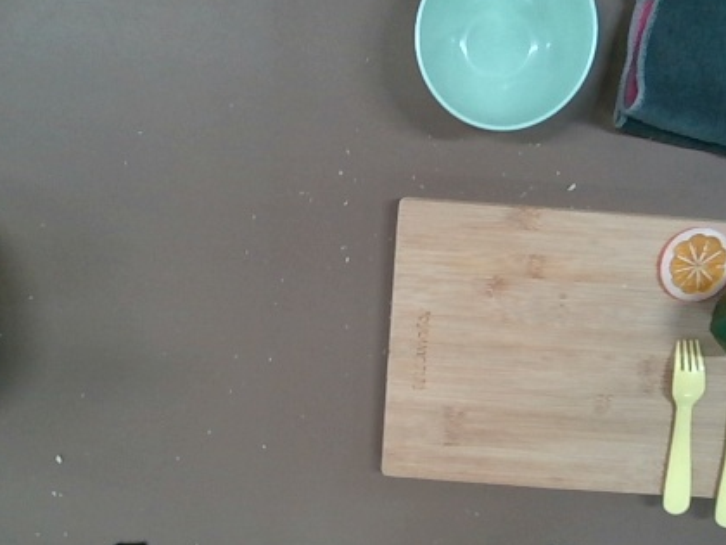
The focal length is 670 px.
From where the camera sits, does the spot at pixel column 248, row 286 lie nearer than the spot at pixel column 694, row 73?
1) Yes
2) No
2) No
the spot at pixel column 375, row 443 or the spot at pixel column 396, row 26 nearer to camera
1) the spot at pixel column 396, row 26
2) the spot at pixel column 375, row 443
1) the spot at pixel column 396, row 26
what is distance of the spot at pixel column 47, row 345 to the camera
1) 580 millimetres
2) 334 millimetres
3) 192 millimetres
1) 580 millimetres
For this image, determine the depth of the spot at pixel column 612, row 338.
1) 257 millimetres
2) 523 millimetres
2) 523 millimetres
Could you check if the spot at pixel column 75, row 111 is closer to the camera than 800 millimetres?
1) No
2) Yes
2) Yes
Say how far the spot at pixel column 248, row 286 is from the spot at pixel column 375, row 443.
1) 175 millimetres
2) 245 millimetres
1) 175 millimetres
